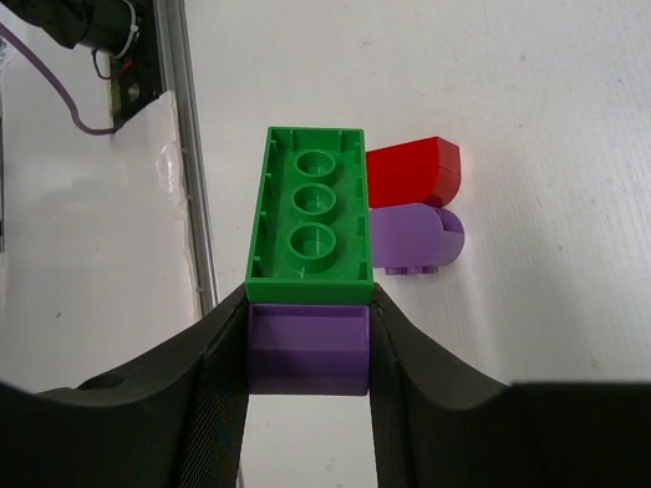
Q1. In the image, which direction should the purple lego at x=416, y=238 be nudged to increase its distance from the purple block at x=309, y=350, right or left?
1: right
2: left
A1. 1

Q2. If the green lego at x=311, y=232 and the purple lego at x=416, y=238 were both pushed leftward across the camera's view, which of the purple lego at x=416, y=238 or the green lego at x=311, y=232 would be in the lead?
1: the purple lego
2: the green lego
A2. 2

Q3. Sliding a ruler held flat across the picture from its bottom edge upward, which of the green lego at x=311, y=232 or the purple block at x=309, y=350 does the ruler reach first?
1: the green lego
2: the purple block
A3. 2

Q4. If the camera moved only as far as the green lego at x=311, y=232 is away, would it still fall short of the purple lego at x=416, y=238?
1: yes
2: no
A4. 1

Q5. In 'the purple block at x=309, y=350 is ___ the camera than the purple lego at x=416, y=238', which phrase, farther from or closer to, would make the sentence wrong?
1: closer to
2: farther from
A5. 2

